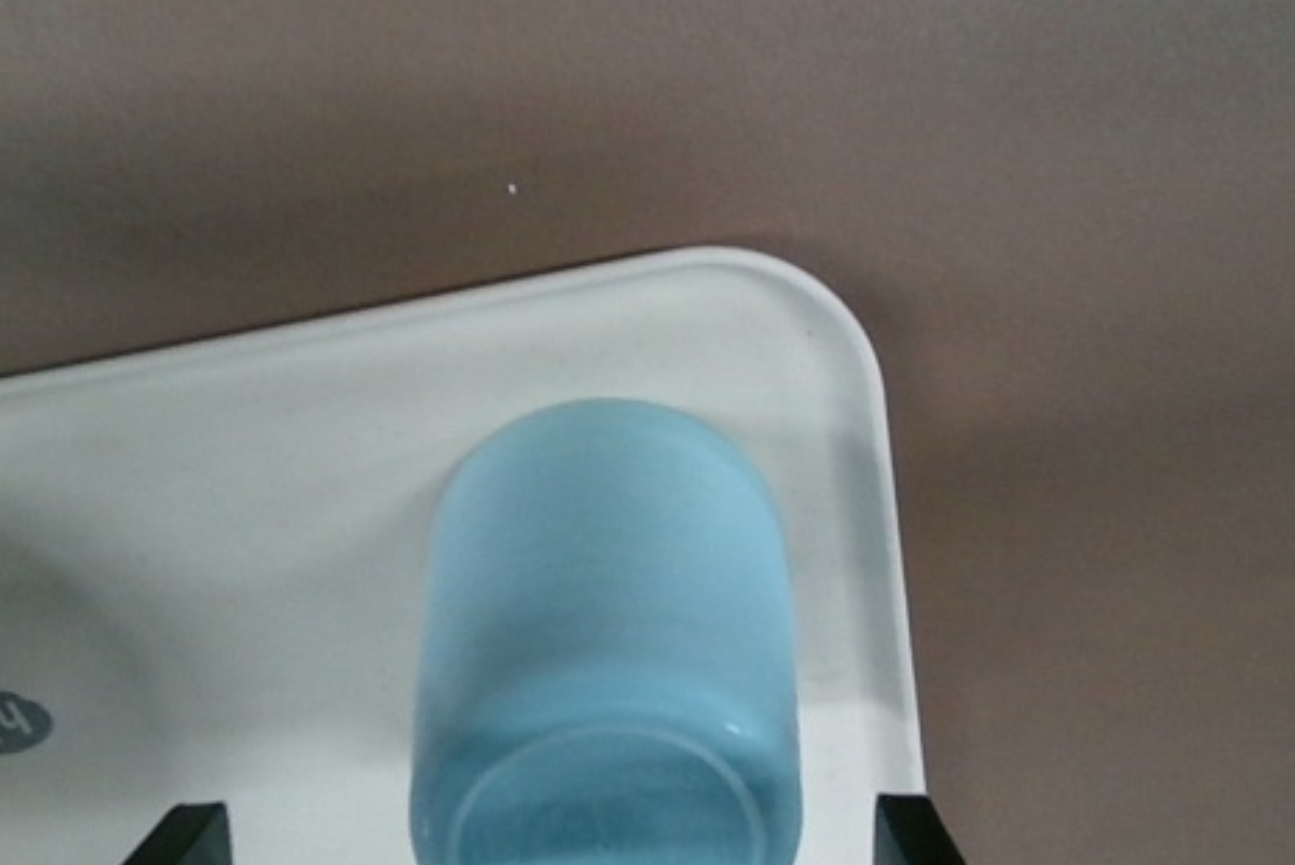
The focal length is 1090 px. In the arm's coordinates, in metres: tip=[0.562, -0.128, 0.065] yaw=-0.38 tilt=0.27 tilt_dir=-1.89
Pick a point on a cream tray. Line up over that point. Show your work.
Cream tray: at (281, 480)
Where the gripper would land: (558, 819)
Offset right in the picture ≈ -0.059 m
Offset up in the picture ≈ 0.025 m
Picture right, in the arm's axes = (cos(yaw), sin(yaw)) = (cos(-0.38), sin(-0.38)) = (0.929, -0.371)
Picture up, in the arm's axes = (-sin(yaw), cos(yaw)) = (0.371, 0.929)
Move = offset right × picture right + offset up × picture up = -0.059 × (0.929, -0.371) + 0.025 × (0.371, 0.929) = (-0.046, 0.045) m
New position = tip + move = (0.562, -0.128) + (-0.046, 0.045) = (0.516, -0.083) m
Length of the move = √((-0.046)² + 0.045²) = 0.064 m
Already lined up (within 0.02 m)? 0.064 ≥ 0.02, so no
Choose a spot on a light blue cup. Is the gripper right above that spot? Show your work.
Light blue cup: at (613, 690)
Where the gripper would land: (558, 819)
Offset right in the picture ≈ 0.009 m
Offset up in the picture ≈ 0.027 m
Picture right, in the arm's axes = (cos(yaw), sin(yaw)) = (cos(-0.38), sin(-0.38)) = (0.929, -0.371)
Picture up, in the arm's axes = (-sin(yaw), cos(yaw)) = (0.371, 0.929)
Move = offset right × picture right + offset up × picture up = 0.009 × (0.929, -0.371) + 0.027 × (0.371, 0.929) = (0.018, 0.022) m
New position = tip + move = (0.562, -0.128) + (0.018, 0.022) = (0.580, -0.106) m
Length of the move = √(0.018² + 0.022²) = 0.028 m
Lined up (within 0.02 m)? 0.028 ≥ 0.02, so no
